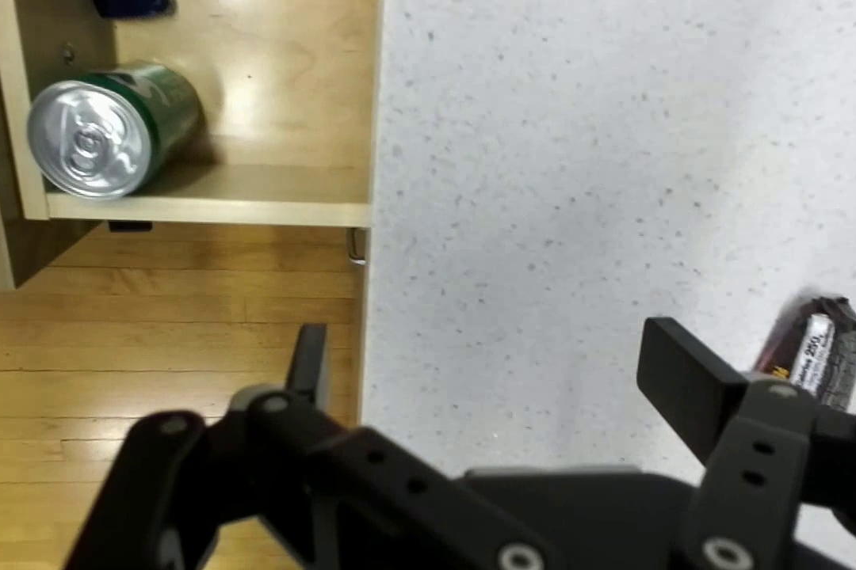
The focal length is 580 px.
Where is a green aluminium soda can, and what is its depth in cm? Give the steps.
Location: (112, 117)
Edge pixels: (99, 72), (134, 190)
Apparent size = √((134 - 99)² + (190 - 72)²) = 123 px
Real size ≈ 5.3 cm
Depth = focal length × real size / apparent size = 580 × 5.3 / 123 = 25.0 cm
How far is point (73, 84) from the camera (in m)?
0.251
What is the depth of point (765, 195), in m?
0.239
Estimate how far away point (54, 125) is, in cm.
25.8
